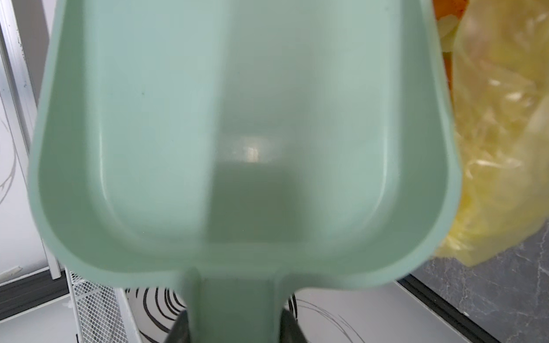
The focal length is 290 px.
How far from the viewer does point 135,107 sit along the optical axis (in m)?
0.120

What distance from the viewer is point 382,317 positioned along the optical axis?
467 mm

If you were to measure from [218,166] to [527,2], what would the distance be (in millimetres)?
107

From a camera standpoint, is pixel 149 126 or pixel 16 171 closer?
pixel 149 126

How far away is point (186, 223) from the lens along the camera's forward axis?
12.1 centimetres

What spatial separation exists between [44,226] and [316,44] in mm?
122

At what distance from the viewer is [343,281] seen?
0.289 feet

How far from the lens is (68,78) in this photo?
105mm

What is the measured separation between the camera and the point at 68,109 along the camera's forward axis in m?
0.104

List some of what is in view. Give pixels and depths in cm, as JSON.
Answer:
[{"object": "teal plastic dustpan", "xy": [242, 105], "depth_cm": 12.6}]

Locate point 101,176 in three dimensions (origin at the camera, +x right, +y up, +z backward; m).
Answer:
(-0.074, -0.002, -0.117)

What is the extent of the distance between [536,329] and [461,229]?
34.5 cm

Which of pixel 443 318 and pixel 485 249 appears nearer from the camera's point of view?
pixel 485 249

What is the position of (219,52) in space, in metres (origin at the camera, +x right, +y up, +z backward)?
(-0.025, 0.049, -0.125)

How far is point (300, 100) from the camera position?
0.421ft

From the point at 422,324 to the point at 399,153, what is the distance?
42.7 cm

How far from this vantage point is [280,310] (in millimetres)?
86

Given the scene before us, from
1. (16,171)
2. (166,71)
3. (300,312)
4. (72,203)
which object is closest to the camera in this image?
(72,203)
